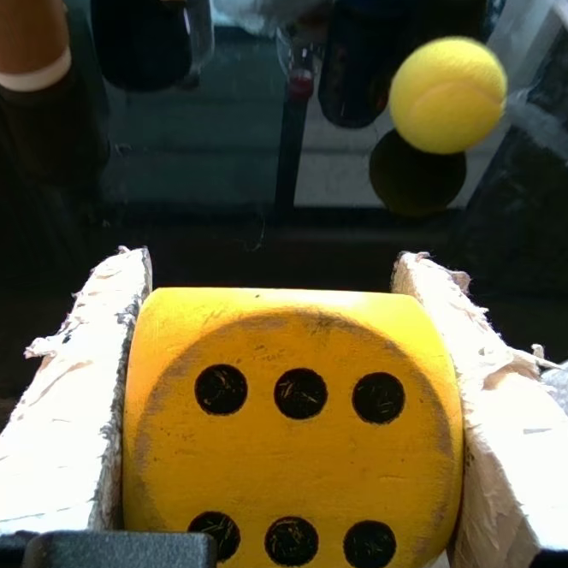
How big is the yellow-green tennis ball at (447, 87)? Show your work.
Actual size ≈ 6.5 cm
Endpoints: (447, 38), (447, 153)
Apparent size = 153 - 38 = 115 px
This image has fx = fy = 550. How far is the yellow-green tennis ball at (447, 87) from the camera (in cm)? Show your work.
Distance = focal length × actual size / apparent size = 550 × 6.5 / 115 = 31.1 cm
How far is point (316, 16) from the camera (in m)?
0.428
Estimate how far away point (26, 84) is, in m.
0.387
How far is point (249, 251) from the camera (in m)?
0.322
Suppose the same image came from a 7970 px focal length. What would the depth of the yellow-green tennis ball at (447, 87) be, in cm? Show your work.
Distance = focal length × actual size / apparent size = 7970 × 6.5 / 115 = 450.5 cm
